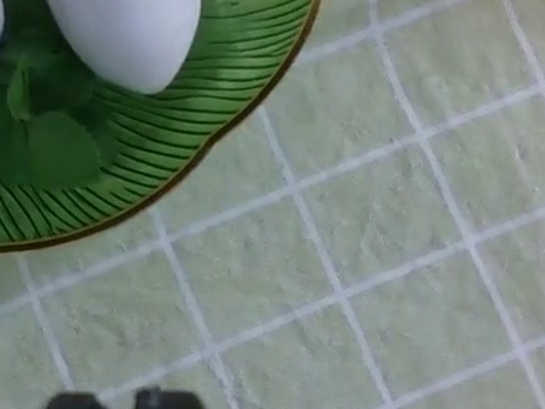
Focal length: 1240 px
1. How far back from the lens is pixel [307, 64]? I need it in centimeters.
That's 43.3 cm.
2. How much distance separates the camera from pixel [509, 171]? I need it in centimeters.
Depth: 44.3 cm.
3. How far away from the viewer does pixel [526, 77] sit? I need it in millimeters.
Its depth is about 449 mm.
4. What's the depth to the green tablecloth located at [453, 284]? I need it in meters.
Roughly 0.433 m.
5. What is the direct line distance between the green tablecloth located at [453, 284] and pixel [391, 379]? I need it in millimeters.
Just about 39 mm.
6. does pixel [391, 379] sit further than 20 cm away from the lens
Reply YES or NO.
YES
